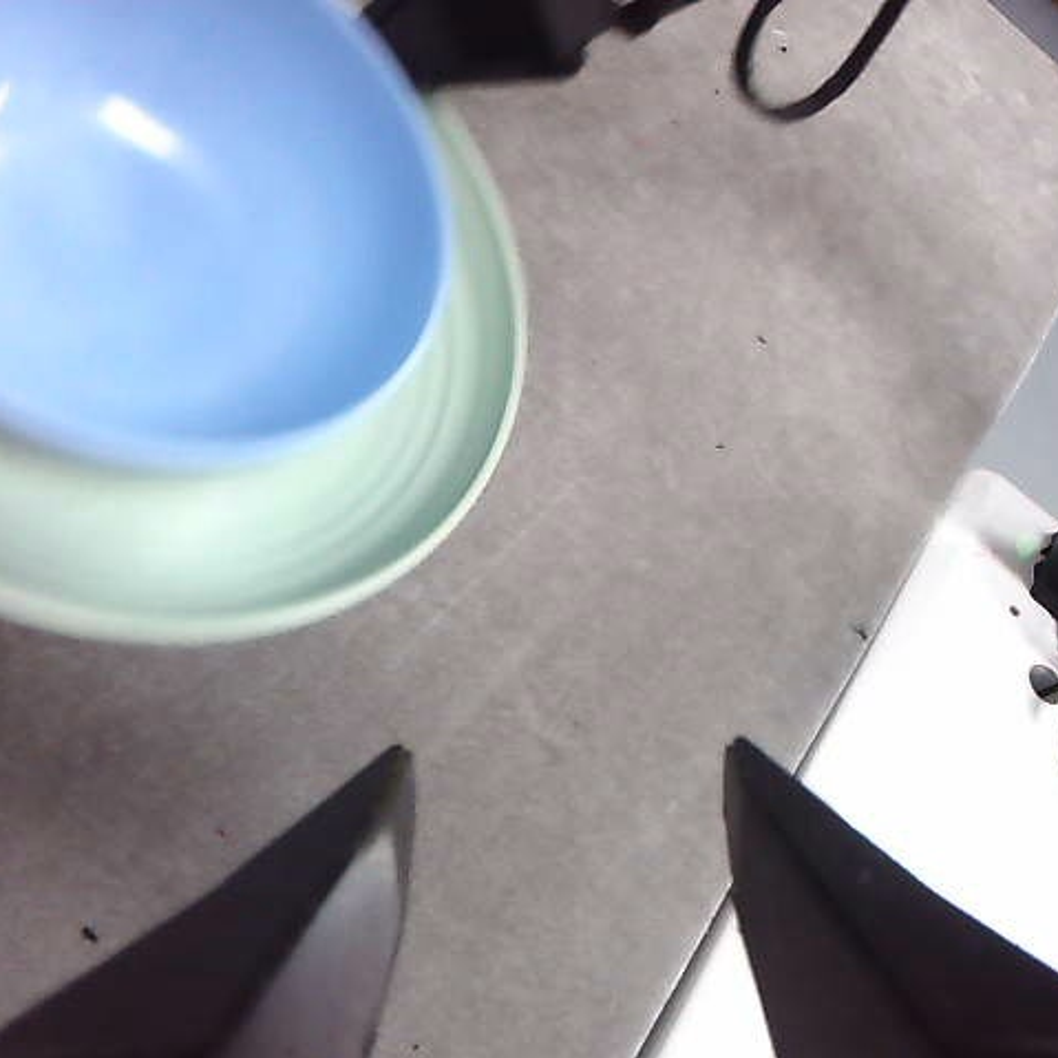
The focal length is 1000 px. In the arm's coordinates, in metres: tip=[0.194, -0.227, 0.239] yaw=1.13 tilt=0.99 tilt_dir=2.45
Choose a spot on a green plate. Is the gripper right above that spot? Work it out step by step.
Green plate: at (54, 542)
Where the gripper would land: (321, 1025)
Error right in the picture ≈ -0.091 m
Error up in the picture ≈ 0.095 m
Picture right, in the arm's axes = (cos(yaw), sin(yaw)) = (cos(1.13), sin(1.13)) = (0.427, 0.904)
Picture up, in the arm's axes = (-sin(yaw), cos(yaw)) = (-0.904, 0.427)
Move = error right * picture right + error up * picture up = -0.091 * (0.427, 0.904) + 0.095 * (-0.904, 0.427) = (-0.125, -0.042) m
Target = tip + move = (0.194, -0.227) + (-0.125, -0.042) = (0.069, -0.269) m
Length of the move = sqrt((-0.125)^2 + (-0.042)^2) = 0.132 m
Lined up (within 0.02 m)? 0.132 >= 0.02, so no
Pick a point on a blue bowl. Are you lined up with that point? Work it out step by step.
Blue bowl: at (151, 221)
Where the gripper would land: (321, 1025)
Error right in the picture ≈ -0.086 m
Error up in the picture ≈ 0.175 m
Picture right, in the arm's axes = (cos(yaw), sin(yaw)) = (cos(1.13), sin(1.13)) = (0.427, 0.904)
Picture up, in the arm's axes = (-sin(yaw), cos(yaw)) = (-0.904, 0.427)
Move = error right * picture right + error up * picture up = -0.086 * (0.427, 0.904) + 0.175 * (-0.904, 0.427) = (-0.195, -0.003) m
Target = tip + move = (0.194, -0.227) + (-0.195, -0.003) = (-0.001, -0.230) m
Length of the move = sqrt((-0.195)^2 + (-0.003)^2) = 0.195 m
Lined up (within 0.02 m)? 0.195 >= 0.02, so no
